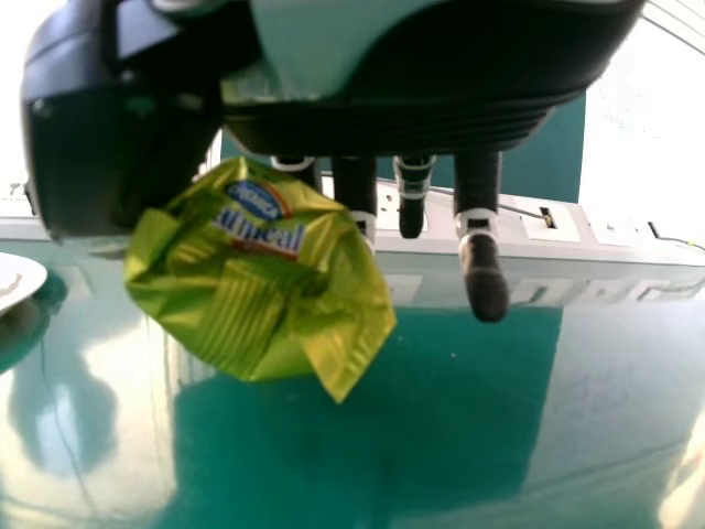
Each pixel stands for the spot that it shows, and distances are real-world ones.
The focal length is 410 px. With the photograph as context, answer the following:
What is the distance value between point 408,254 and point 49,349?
44.9 centimetres

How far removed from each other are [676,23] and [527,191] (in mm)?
594

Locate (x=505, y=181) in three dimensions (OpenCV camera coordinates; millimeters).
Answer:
(219, -143, 680)

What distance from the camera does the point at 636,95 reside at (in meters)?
0.730

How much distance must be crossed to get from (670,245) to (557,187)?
28.2cm

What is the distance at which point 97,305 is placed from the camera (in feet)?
0.716

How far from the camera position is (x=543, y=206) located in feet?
2.168

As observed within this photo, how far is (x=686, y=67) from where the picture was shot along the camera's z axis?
746mm

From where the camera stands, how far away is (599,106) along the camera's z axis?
713 millimetres

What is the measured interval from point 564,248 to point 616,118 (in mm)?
342

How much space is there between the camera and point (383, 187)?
23.36 inches

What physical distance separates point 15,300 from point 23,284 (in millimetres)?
73

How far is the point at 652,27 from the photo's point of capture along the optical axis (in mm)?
699

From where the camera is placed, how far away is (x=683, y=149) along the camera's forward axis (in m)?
0.796

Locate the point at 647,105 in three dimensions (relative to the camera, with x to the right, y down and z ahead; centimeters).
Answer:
(58.1, -34.3, 74.2)

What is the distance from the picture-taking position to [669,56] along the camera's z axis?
728mm

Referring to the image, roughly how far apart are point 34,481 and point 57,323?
5.05 inches

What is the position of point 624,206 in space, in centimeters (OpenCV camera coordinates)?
(51.7, -12.2, 77.5)
